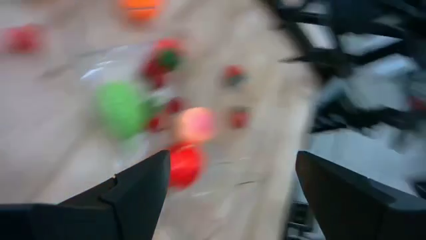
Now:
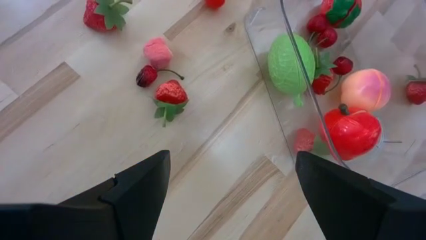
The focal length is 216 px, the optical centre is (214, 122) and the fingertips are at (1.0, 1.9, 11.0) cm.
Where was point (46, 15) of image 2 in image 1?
out of view
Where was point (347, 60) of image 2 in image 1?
[179, 100]
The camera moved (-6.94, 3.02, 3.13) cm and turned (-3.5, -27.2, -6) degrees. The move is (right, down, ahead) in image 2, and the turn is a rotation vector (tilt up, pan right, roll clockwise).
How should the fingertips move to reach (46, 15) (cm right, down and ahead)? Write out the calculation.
Match in image 1: out of view, so can't triangulate
Depth: about 22.1 cm
Right of the camera: about -17.4 cm
Down from the camera: about -11.2 cm
From the fingertips = (right, down, depth) - fingertips = (-17.4, -11.2, 22.1) - (1.0, 1.9, 11.0) = (-18.4, -13.1, 11.1) cm
Would closing now pinch that exact spot? no
